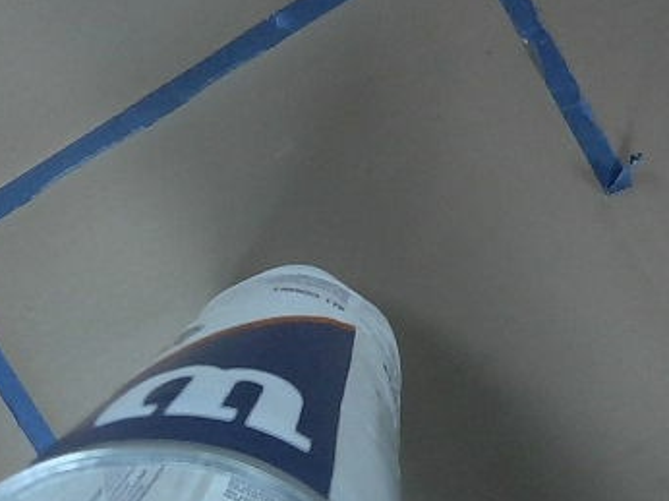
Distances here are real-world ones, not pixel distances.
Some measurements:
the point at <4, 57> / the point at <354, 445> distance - 25 centimetres
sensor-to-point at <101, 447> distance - 14 centimetres
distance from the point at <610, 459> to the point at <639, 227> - 9 centimetres
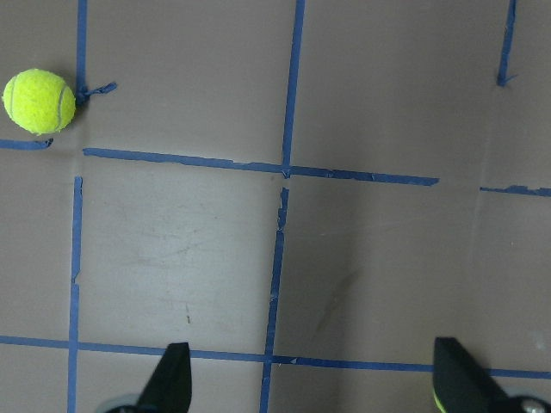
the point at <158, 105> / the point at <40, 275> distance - 25 centimetres
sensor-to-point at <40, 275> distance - 48 centimetres
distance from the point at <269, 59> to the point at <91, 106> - 21 centimetres
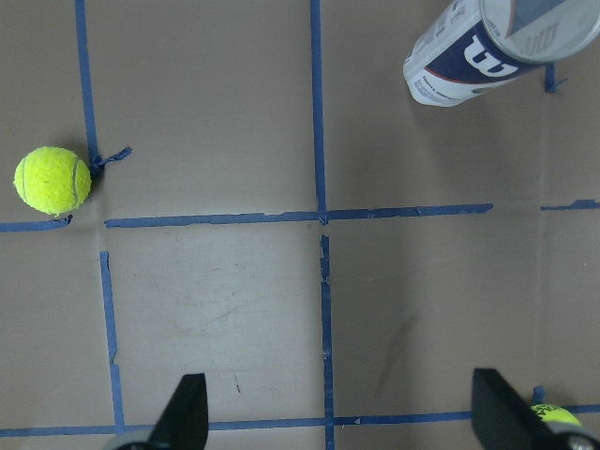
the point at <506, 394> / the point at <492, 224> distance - 38 centimetres
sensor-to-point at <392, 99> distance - 45 centimetres
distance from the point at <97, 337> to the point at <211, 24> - 36 centimetres
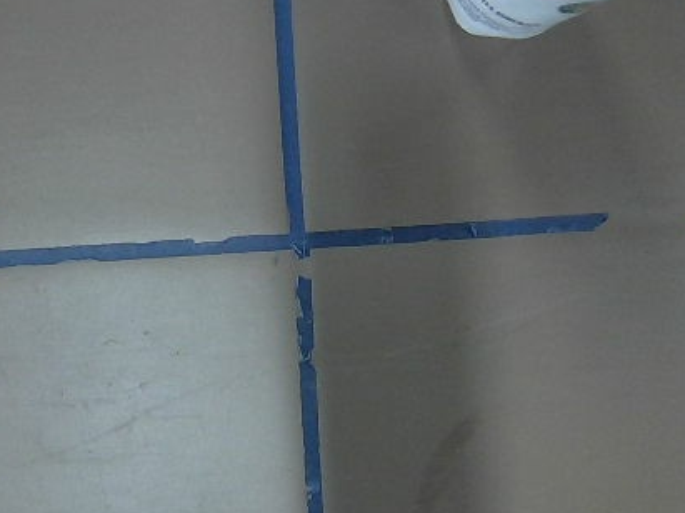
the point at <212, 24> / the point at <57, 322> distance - 20 centimetres
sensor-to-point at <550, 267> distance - 48 centimetres
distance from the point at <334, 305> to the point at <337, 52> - 15 centimetres
